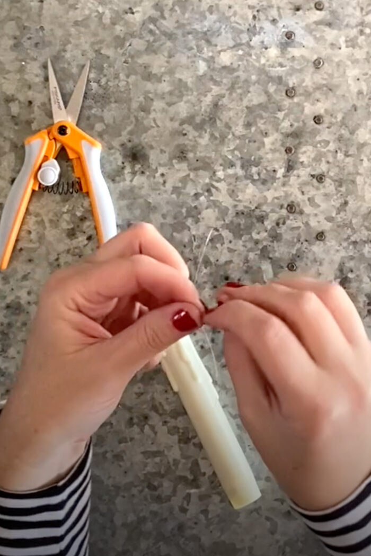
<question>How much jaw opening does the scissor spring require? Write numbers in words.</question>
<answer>One centimetre</answer>
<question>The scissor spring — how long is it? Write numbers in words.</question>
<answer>Three centimetres</answer>
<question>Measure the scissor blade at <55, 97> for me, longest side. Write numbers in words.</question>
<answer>Four centimetres</answer>
